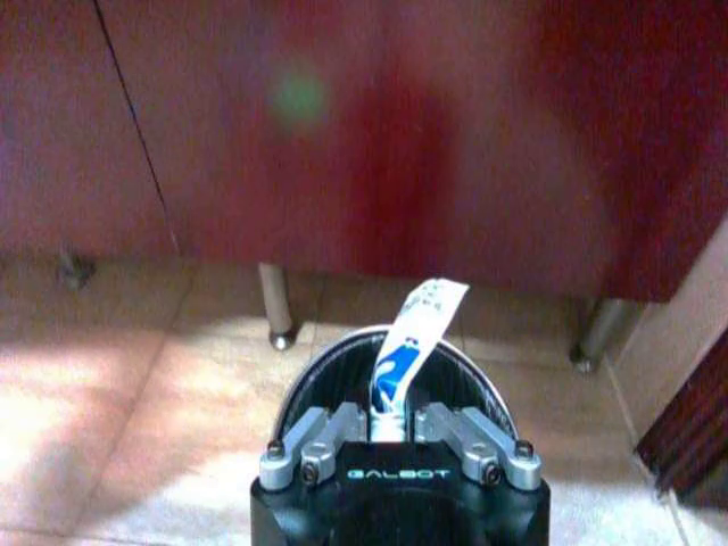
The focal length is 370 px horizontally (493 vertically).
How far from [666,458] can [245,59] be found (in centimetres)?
72.8

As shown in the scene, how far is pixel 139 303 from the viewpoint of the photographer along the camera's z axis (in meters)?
0.78

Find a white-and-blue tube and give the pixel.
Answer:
[411,334]

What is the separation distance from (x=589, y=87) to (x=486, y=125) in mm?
110

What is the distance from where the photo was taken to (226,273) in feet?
2.75

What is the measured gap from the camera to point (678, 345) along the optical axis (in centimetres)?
54.2

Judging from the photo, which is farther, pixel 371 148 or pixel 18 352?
pixel 18 352

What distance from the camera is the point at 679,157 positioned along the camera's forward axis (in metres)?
0.43

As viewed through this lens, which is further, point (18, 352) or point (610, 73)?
point (18, 352)

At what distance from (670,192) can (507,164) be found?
20.5 cm

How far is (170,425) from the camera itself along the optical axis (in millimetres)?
626

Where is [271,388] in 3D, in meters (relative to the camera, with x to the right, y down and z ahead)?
(-0.172, 0.149, 0.674)

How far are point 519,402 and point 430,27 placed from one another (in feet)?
1.68

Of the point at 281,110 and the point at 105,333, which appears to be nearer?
the point at 281,110

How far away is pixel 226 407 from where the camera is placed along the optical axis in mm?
650

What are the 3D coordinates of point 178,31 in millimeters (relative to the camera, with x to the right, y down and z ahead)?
(-208, -206, 409)

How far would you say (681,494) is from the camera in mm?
548

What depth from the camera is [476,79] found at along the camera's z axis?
1.341 feet

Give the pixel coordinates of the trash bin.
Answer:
(330, 382)
